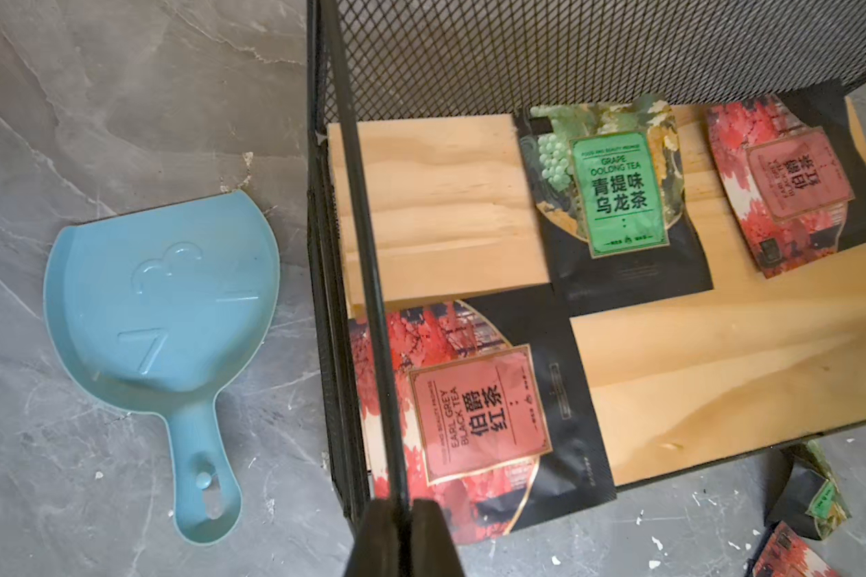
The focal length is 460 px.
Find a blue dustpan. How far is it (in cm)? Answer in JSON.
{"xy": [160, 282], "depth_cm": 31.4}
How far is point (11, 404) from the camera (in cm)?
28.7
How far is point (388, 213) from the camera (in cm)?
17.2
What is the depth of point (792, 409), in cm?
18.5
